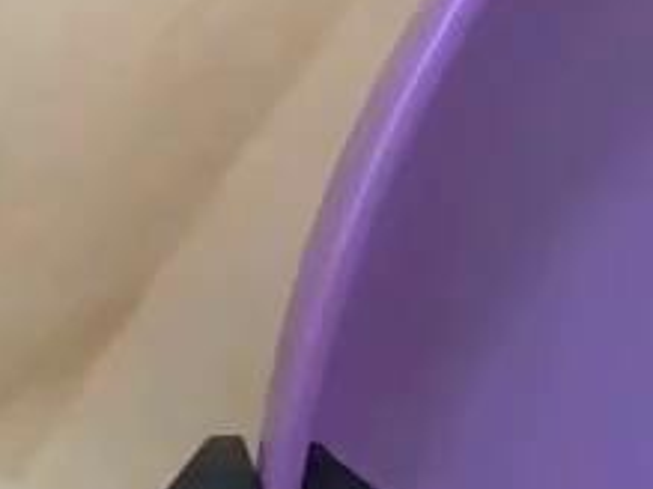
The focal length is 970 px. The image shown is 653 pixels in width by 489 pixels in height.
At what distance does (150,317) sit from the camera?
0.541 feet

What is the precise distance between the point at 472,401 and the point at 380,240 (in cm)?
2.8

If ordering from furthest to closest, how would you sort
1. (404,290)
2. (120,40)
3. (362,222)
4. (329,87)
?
(329,87) > (120,40) > (404,290) > (362,222)

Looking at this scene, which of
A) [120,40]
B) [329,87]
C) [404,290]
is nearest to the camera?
[404,290]

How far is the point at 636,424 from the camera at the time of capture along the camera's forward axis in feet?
0.450

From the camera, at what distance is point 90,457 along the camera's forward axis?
0.163m

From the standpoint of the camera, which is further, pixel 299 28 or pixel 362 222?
pixel 299 28

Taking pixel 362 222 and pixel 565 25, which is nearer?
pixel 362 222

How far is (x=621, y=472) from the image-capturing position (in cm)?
13.8

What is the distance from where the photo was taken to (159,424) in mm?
168

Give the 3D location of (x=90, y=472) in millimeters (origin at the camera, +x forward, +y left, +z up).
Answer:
(163, 41, -40)

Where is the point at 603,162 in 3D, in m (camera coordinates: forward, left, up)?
(0.124, -0.033, 0.010)

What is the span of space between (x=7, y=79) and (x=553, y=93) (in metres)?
0.082

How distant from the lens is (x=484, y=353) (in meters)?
0.122

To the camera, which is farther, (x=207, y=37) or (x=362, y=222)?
(x=207, y=37)

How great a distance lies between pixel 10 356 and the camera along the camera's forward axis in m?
0.153

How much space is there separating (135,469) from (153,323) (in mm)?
27

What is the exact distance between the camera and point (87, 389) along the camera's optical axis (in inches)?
6.34

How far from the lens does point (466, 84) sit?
0.108 meters

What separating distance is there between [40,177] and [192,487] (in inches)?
3.12

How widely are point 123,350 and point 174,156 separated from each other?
0.112ft

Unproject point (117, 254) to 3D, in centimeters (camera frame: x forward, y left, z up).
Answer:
(16.0, 3.5, -0.2)

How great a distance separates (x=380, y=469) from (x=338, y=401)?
0.041 feet
